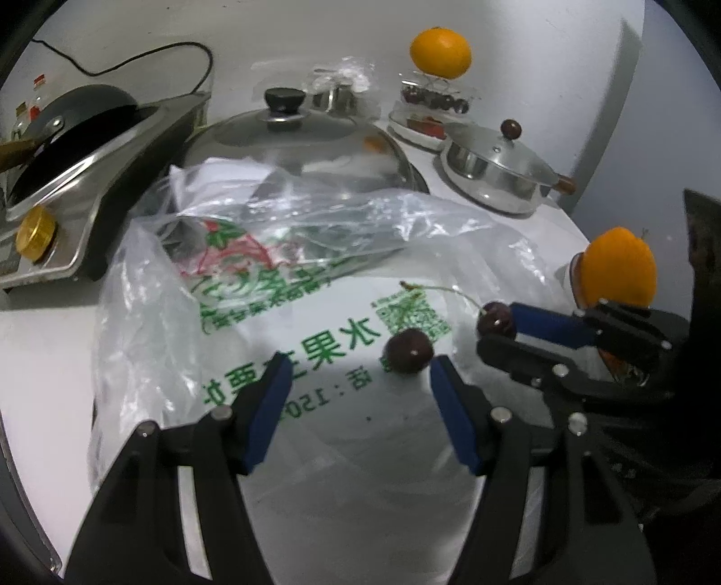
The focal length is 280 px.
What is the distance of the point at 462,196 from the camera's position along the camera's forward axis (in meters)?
0.310

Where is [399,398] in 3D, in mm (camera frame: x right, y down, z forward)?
(23, 62, 151)

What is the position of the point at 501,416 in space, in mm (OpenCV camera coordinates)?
(45, 39, 72)

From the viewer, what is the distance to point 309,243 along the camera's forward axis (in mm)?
168

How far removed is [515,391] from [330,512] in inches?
5.44

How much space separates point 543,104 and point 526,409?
2.289ft

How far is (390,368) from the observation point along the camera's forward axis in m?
0.163

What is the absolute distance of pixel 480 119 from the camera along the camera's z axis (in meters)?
0.490

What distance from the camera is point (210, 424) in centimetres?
6.7

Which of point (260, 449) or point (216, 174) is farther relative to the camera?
point (216, 174)

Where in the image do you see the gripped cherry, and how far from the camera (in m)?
[496, 321], 0.134 m

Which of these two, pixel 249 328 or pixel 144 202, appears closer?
pixel 144 202

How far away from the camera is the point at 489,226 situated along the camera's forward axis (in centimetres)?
16.2

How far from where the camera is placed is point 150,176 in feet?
0.742

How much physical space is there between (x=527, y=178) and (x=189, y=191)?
0.310m

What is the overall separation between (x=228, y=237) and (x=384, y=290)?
0.112 m

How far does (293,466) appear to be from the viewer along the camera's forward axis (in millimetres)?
119
